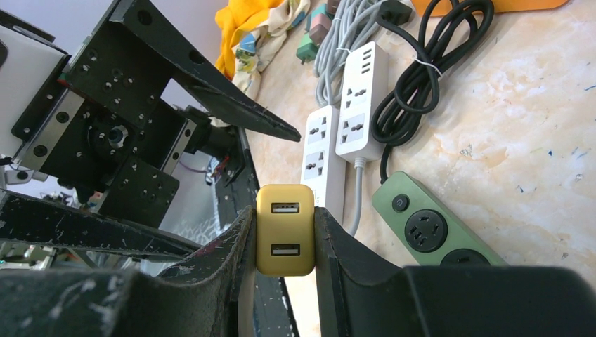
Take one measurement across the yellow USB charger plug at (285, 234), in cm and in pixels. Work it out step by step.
Actual size ≈ 3.9 cm
Opposite edges: (285, 184), (285, 276)
Apparent size = 276 − 184 = 92 px
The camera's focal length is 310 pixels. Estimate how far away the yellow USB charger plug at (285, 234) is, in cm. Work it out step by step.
Distance = focal length × actual size ÷ apparent size = 310 × 3.9 ÷ 92 = 13.1 cm
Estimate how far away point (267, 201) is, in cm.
13.3
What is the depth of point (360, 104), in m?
0.365
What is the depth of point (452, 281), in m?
0.033
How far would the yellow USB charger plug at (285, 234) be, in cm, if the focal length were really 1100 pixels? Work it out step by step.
Distance = focal length × actual size ÷ apparent size = 1100 × 3.9 ÷ 92 = 46.6 cm
